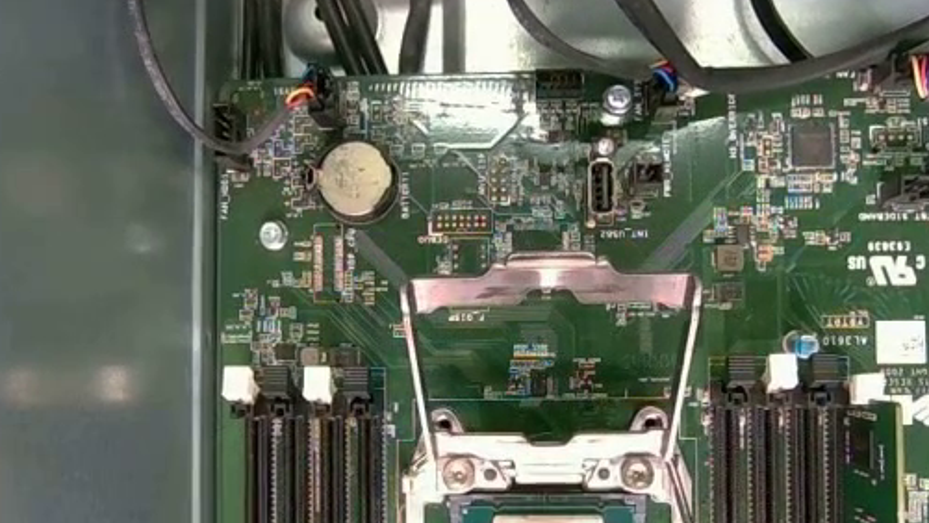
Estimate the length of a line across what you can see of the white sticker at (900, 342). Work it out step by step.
Real span: about 1.3 cm
Endpoints: (876, 342), (926, 342)
Apparent span = 926 - 876 = 50 px
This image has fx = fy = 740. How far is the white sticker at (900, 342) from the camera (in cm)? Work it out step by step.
Distance from the camera = focal length * real span / apparent span = 740 * 1.3 / 50 = 19.2 cm
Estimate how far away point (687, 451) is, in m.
0.19
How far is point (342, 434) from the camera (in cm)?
19.5
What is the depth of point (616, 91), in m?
0.20
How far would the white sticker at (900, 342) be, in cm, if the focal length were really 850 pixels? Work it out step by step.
Distance from the camera = focal length * real span / apparent span = 850 * 1.3 / 50 = 22.1 cm
